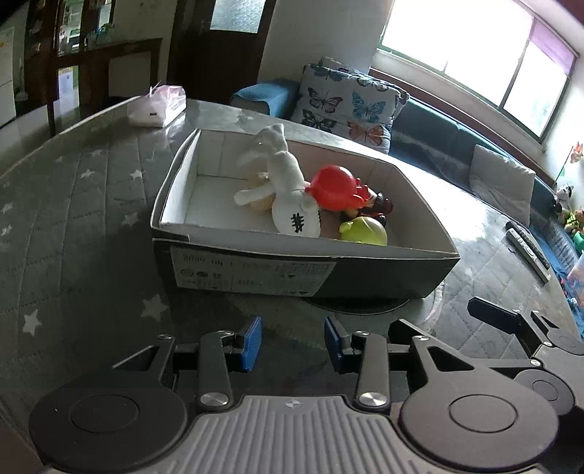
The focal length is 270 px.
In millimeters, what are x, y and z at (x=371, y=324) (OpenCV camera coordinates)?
(74, 66, 247)

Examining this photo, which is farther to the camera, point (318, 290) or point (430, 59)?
point (430, 59)

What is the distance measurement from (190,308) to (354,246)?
0.142 meters

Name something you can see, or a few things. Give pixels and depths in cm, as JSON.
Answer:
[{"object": "yellow-green toy", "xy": [365, 230], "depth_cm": 25.9}, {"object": "white plush toy", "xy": [288, 194], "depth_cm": 26.2}, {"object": "pink tissue pack", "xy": [157, 106], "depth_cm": 40.5}, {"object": "black shoebox", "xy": [255, 267], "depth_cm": 19.6}, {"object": "red toy", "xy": [335, 185], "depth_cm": 26.7}]

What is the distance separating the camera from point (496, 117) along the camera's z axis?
179.0cm

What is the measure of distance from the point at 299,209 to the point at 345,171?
0.066 m

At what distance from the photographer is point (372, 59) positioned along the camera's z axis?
58.46 inches

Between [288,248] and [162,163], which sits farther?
[162,163]

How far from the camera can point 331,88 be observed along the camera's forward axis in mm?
1382

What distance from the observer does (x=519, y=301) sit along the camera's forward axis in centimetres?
33.3

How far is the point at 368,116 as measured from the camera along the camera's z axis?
4.619 ft

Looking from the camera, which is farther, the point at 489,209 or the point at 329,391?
the point at 489,209

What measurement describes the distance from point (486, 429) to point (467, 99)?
9.107 feet

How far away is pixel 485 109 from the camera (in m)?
1.793

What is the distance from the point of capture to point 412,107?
1511 millimetres

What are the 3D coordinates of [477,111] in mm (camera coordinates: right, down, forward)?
(1709, -1335, 1832)

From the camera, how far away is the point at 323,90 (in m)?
1.402

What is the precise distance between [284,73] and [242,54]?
488 mm
